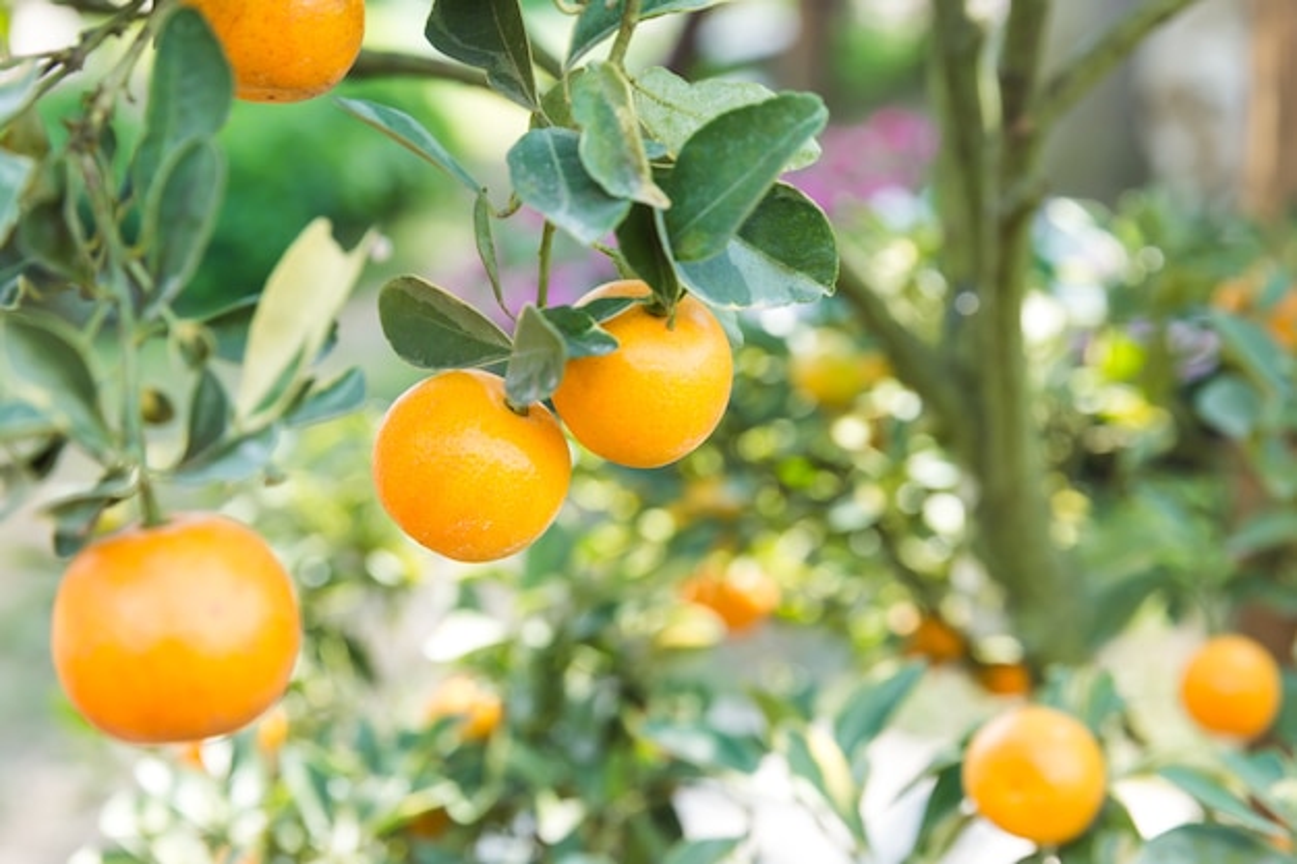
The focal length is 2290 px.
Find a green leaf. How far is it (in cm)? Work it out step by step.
Location: (295, 318)
Edges: (243, 423), (328, 222)
Size in pixels = √((328 - 243)² + (423 - 222)²) = 218 px
True size ≈ 4.7 cm
Depth = focal length · true size / size in pixels = 2290 · 4.7 / 218 = 49.4 cm
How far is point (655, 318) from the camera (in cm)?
47.2
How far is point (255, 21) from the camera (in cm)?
47.6
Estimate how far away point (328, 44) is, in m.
0.480
